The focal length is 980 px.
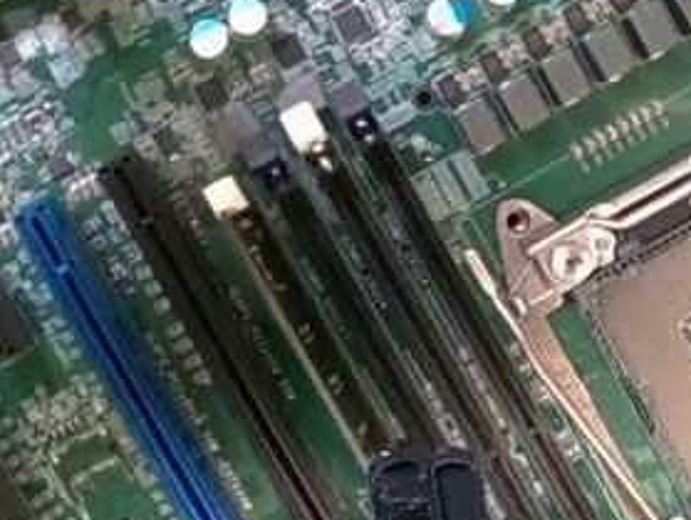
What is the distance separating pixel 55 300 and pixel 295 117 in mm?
69

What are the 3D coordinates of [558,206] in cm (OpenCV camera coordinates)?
(4.6, -1.2, 20.9)

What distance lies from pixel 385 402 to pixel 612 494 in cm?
5.3

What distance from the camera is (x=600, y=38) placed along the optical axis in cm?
19.9

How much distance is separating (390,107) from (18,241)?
86mm

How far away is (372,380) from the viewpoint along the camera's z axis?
0.210 m

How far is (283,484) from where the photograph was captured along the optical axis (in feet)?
0.672

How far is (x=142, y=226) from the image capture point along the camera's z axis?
0.657 ft

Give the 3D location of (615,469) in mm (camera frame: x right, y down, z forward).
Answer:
(55, 42, 200)

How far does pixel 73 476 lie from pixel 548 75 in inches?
5.28

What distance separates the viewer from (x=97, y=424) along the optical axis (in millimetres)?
216

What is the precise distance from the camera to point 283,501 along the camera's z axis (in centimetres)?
21.6

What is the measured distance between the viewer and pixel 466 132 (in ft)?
0.662

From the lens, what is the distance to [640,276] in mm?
208

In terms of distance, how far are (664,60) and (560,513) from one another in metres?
0.100

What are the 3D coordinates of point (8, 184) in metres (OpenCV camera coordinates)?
(-0.073, -0.017, 0.211)

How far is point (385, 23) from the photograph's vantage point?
0.206 meters

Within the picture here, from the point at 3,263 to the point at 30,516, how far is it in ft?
0.183
